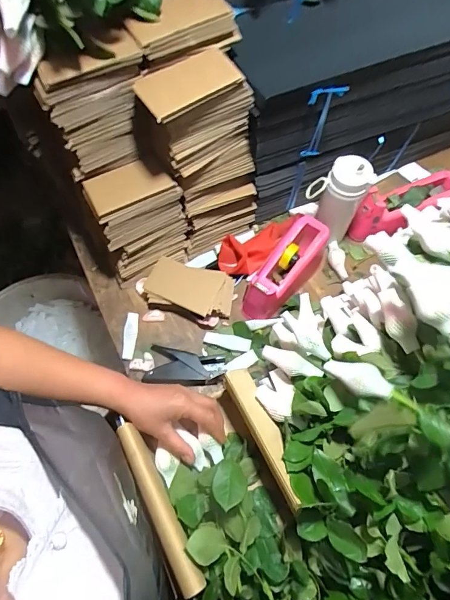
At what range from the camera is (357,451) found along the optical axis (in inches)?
17.91

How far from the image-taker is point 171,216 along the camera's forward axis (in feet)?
2.306

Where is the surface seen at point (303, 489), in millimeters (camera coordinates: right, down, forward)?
(96, 235, 464)

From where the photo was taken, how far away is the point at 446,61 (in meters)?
0.642

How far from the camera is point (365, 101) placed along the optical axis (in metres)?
0.662

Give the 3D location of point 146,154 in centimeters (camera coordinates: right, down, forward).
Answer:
(-13.5, -24.9, 66.3)

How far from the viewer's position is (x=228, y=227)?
794 millimetres

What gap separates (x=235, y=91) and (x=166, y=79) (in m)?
0.104

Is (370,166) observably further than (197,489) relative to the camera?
Yes

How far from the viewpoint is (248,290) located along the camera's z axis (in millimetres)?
698

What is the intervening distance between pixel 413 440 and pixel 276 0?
72.8 centimetres

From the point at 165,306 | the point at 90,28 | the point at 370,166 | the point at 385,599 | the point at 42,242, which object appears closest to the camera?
the point at 385,599

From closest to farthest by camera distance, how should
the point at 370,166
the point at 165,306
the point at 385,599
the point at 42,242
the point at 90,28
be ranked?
the point at 385,599, the point at 90,28, the point at 370,166, the point at 165,306, the point at 42,242

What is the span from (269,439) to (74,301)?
1.077 meters

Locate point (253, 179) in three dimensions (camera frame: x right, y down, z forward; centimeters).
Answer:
(5.2, -22.3, 71.8)

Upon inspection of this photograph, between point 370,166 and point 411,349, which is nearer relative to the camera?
point 411,349

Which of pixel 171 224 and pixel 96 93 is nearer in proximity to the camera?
pixel 96 93

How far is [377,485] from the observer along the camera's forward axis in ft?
1.526

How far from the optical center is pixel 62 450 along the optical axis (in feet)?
0.981

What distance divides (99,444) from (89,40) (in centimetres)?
54.3

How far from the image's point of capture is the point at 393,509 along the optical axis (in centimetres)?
43.9

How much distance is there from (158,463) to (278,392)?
0.197m

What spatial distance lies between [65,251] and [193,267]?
40.82 inches
